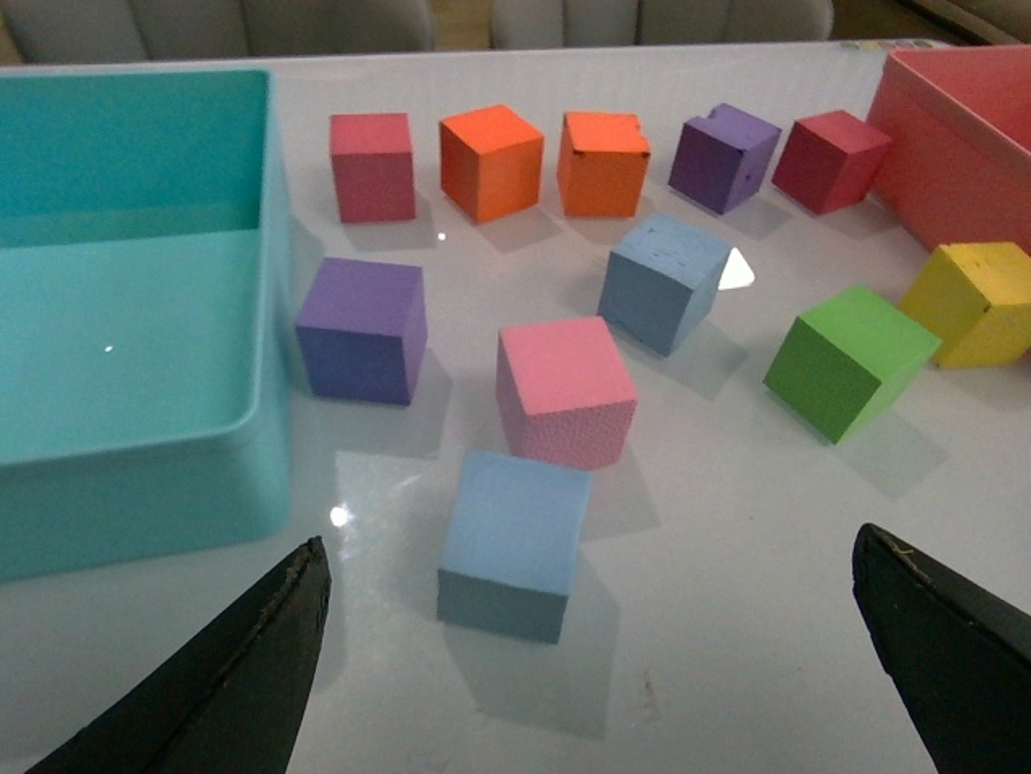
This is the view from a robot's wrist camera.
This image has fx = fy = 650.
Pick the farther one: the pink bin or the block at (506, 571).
The pink bin
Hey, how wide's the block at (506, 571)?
5.3 cm
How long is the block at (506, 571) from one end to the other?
8.2 cm
